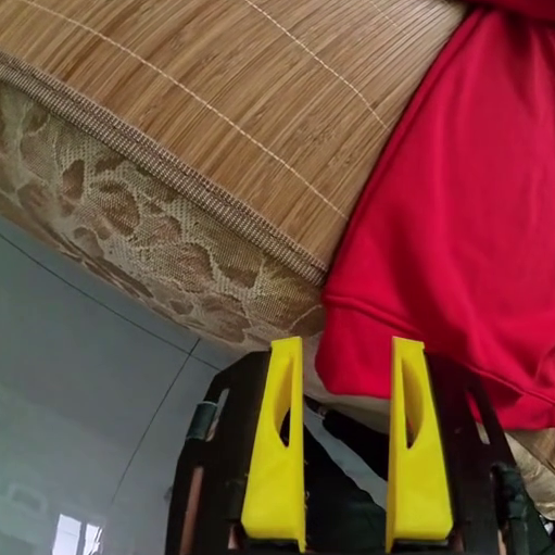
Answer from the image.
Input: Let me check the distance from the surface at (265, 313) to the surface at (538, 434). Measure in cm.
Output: 52.4 cm
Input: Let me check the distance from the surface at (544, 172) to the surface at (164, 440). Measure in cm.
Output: 99.9 cm
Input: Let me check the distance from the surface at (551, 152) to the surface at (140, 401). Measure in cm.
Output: 96.7 cm
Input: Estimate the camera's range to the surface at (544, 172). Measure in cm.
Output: 21.9 cm
